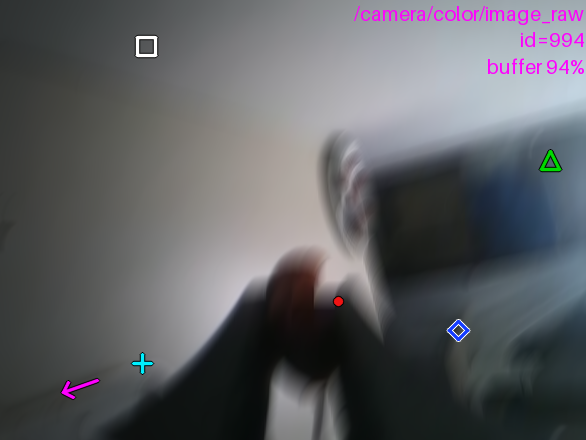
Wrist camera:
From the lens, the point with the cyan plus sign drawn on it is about 12 in away.
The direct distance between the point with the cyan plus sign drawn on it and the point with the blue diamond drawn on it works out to 71 in.
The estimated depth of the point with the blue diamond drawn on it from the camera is 74 in.
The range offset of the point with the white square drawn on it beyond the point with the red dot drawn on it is 8 in.
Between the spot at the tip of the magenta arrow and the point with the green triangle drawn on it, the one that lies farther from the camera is the point with the green triangle drawn on it.
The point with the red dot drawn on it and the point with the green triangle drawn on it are 120 in apart.
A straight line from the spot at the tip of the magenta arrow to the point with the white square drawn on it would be 9 in long.
